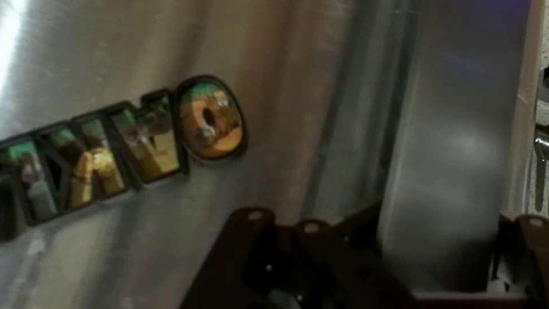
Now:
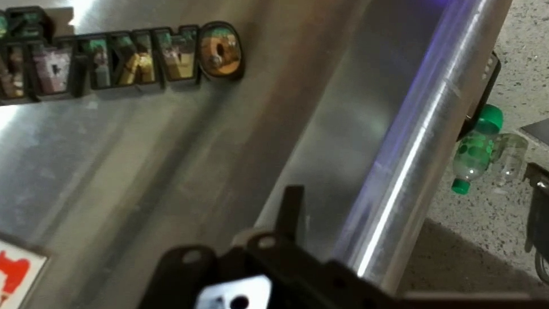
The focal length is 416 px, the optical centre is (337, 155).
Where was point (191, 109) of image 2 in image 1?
[188, 215]
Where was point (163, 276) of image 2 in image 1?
on the gripper
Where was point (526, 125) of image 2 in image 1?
hidden
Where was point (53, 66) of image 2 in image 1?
out of view
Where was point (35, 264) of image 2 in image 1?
out of view
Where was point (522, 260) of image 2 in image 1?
hidden
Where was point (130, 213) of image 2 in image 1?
out of view
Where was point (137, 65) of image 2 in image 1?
[91, 169]
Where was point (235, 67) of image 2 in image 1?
[238, 138]
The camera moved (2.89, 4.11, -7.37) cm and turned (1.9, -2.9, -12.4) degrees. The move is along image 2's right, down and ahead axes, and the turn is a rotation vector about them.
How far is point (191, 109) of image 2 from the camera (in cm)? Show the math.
Same point in image 1: (188, 215)
Lens distortion: small
Without the rotation = (188, 215) rotated by (-1.9, 2.9, 12.4) degrees = (200, 197)
Disparity in y = 197 − 109 = 88 px
Pixels from centre = 197 − 155 = 42 px
Depth = (focal length × move down − pixels from centre × move ahead) ÷ disparity = (416 × 4.11 − 42 × (-7.37)) ÷ 88 = (1709.76 − (-309.54)) ÷ 88 = 2019.3 ÷ 88 = 22.9 cm
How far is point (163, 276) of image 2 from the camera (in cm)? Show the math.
Same point in image 1: it moves with the camera, so can't triangulate
Depth ≈ 10.0 cm
